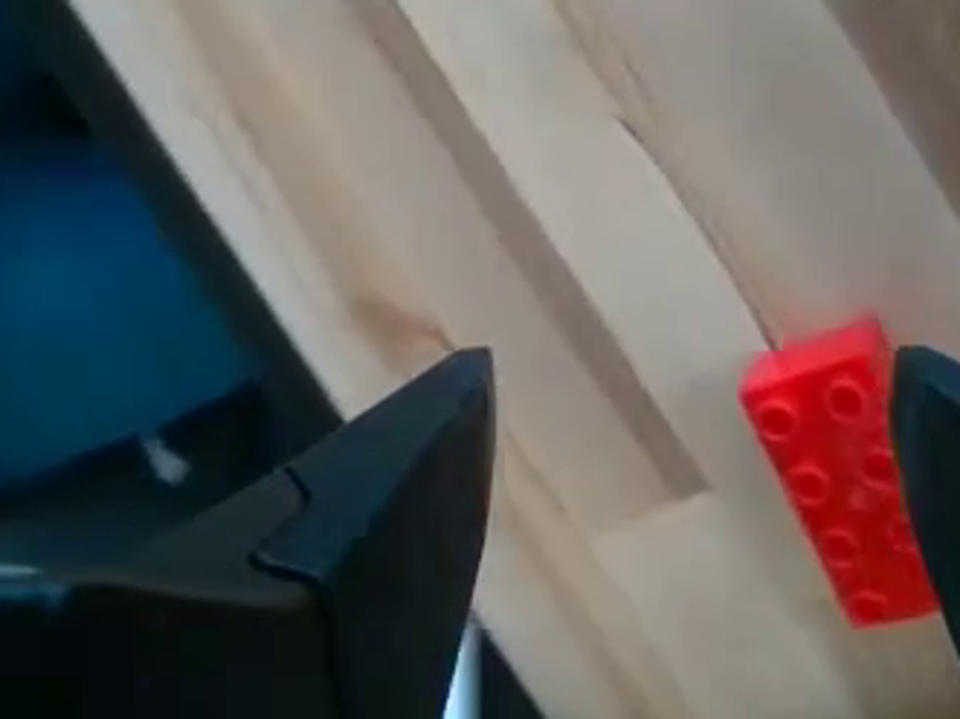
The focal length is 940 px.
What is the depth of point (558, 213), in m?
0.235
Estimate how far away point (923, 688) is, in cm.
23.4
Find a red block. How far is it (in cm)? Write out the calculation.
Position in the image: (845, 468)
Opposite edges: (806, 337), (901, 620)
Size in the image = √((901 − 806)² + (620 − 337)²) = 299 px
Real size ≈ 6.6 cm
Distance = focal length × real size / size in the image = 940 × 6.6 / 299 = 20.7 cm
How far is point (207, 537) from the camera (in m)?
0.064
